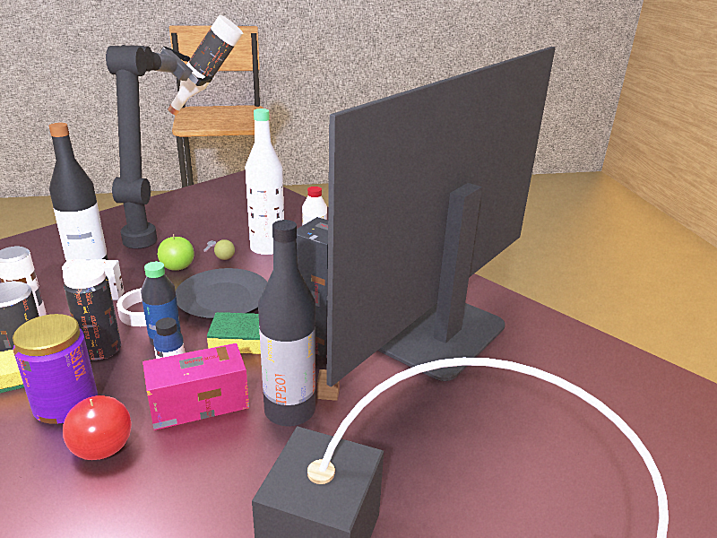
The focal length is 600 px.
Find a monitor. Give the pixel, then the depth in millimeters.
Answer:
(427, 212), 879 millimeters

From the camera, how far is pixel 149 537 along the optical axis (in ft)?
2.31

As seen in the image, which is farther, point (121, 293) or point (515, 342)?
point (121, 293)

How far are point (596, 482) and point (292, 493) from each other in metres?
0.42

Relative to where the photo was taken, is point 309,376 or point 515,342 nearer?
point 309,376

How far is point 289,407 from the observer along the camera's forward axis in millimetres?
849

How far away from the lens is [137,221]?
4.232 feet

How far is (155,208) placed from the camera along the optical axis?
1.49 metres

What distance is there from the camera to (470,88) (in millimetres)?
856

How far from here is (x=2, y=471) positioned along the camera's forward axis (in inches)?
30.73

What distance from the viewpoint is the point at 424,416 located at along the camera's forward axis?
2.930ft

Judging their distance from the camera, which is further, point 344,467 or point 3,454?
point 3,454

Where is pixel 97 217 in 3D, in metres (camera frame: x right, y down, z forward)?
(-0.498, -0.098, 1.153)

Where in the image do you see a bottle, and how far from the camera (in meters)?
(287, 334), 0.787 meters

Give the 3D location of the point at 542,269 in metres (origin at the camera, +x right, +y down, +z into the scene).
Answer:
(0.820, 0.002, 2.692)

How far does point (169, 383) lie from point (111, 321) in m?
0.20

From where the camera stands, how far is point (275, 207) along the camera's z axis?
49.67 inches

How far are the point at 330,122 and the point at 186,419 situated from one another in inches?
18.89

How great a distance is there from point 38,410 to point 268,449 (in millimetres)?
324
